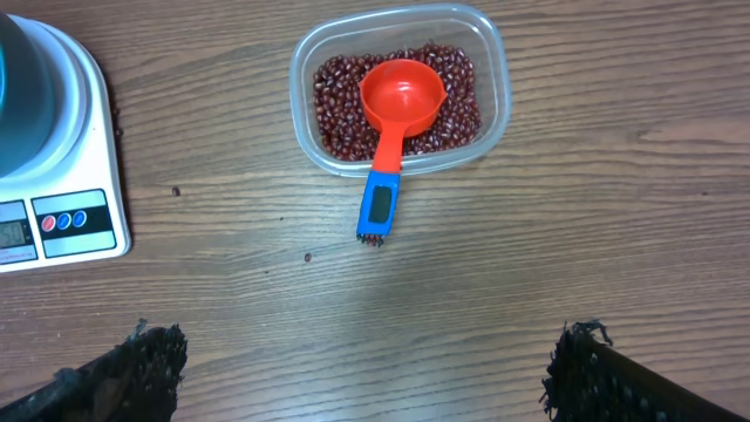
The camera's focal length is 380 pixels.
Question: The orange scoop: lateral and vertical shift needed to align the TCP? Use inches. Return JSON. Positive means right and down.
Answer: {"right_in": 0.9, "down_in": -1.2}

Question: How far forward must the end effector still travel before its fingertips draw even with the bowl located at (381, 31)? Use inches. Return JSON.
Answer: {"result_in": 9.8}

Question: How far to the side of the end effector does the bowl located at (381, 31) lie? Use inches. Return JSON. Use signs: + is right.
Answer: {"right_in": 0.2}

Question: How far would the fingers have to move in a straight line to touch the scale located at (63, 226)? Use inches. Return JSON.
Answer: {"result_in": 14.6}

Question: Determine the vertical component, in the gripper camera image, of the bowl located at (381, 31)'s offset from the gripper's pointing line. Use inches. Return JSON. Count down as positive.
Answer: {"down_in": -2.9}

